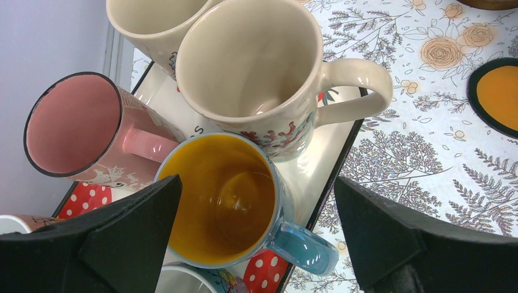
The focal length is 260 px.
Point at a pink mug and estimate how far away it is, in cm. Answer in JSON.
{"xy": [92, 127], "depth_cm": 23.8}
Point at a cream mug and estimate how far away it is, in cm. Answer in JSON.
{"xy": [254, 74], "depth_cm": 23.9}
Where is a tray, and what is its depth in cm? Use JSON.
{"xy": [310, 172], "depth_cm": 26.7}
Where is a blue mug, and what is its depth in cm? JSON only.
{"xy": [234, 213], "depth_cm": 26.4}
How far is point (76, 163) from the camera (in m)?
0.223
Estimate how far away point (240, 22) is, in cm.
18.7
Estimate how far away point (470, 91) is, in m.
0.260
